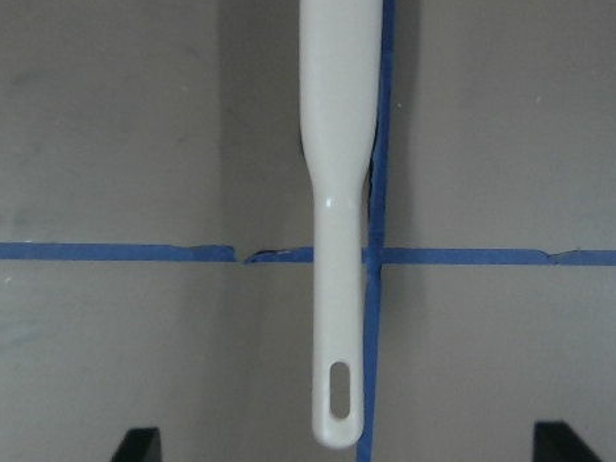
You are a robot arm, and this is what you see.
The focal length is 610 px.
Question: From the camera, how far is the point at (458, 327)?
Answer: I'd say 38.2 centimetres.

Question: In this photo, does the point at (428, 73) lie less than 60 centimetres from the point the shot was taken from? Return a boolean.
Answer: True

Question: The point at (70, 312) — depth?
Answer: The point at (70, 312) sits about 35.8 centimetres away.

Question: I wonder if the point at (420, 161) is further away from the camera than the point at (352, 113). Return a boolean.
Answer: True

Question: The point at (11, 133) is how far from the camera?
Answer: 33.3 centimetres or so.

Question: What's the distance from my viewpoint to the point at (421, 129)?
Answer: It's 35.1 centimetres away.

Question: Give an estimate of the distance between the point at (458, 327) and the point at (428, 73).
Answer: Somewhere around 15.7 centimetres.

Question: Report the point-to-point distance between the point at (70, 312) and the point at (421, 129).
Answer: The distance is about 23.2 centimetres.

